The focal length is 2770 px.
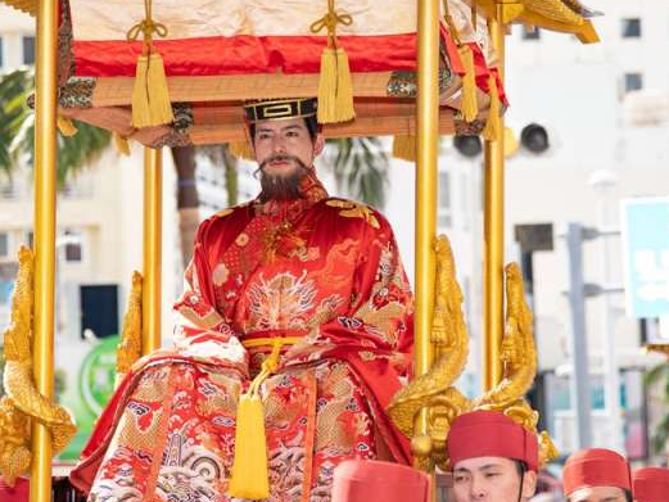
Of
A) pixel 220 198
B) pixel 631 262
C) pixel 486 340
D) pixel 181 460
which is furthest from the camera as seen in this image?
pixel 220 198

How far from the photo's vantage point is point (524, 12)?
12464 mm

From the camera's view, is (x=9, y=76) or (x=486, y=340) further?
(x=9, y=76)

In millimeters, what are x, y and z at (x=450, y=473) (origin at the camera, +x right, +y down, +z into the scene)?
(429, 825, 10309)

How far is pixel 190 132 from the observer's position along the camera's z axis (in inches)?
504

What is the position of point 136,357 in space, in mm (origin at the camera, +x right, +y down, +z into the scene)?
(-912, 492, 12788)

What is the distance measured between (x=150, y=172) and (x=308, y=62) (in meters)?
1.63

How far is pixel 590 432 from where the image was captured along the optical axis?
35.4 metres

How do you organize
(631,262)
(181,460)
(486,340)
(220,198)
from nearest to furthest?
(181,460) → (486,340) → (631,262) → (220,198)

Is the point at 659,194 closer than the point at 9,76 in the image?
No

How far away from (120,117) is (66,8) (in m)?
1.07

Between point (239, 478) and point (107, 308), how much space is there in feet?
123

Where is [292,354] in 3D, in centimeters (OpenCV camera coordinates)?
(-16, 40, 1066)

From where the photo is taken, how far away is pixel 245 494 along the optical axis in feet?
32.8

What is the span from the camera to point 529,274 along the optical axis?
3086 cm

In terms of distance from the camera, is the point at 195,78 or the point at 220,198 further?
the point at 220,198

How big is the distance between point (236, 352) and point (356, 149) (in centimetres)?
1989

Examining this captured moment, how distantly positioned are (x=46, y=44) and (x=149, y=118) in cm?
60

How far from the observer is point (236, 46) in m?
11.5

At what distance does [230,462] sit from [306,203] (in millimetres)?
1553

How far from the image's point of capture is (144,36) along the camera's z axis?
11244 mm

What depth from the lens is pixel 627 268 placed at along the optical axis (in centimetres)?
3457

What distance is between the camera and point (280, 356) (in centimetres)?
1090
